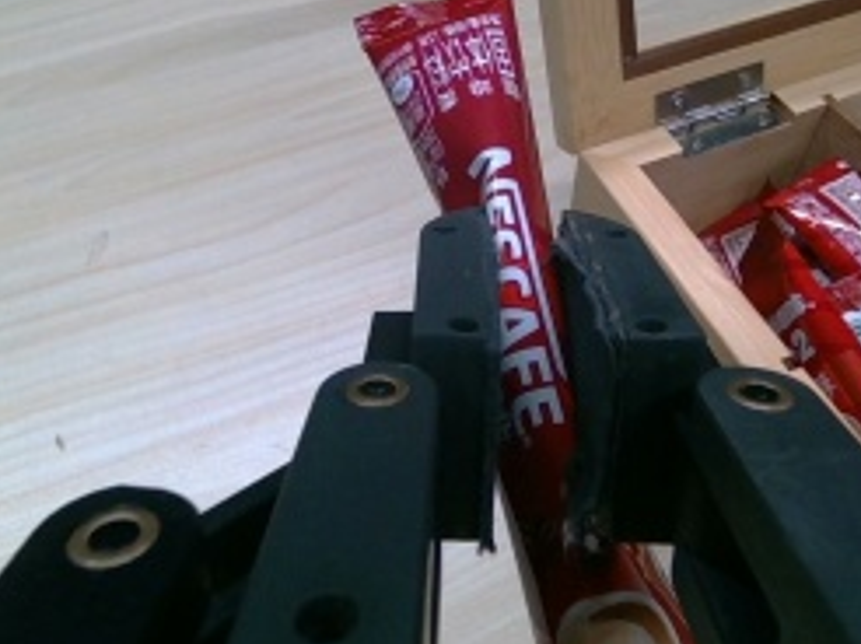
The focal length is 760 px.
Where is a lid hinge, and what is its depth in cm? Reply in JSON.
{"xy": [712, 110], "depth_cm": 22.7}
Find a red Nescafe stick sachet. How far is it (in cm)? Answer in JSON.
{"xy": [439, 43], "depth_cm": 12.2}
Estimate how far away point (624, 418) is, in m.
0.08
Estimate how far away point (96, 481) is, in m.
0.23
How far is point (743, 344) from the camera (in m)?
0.17
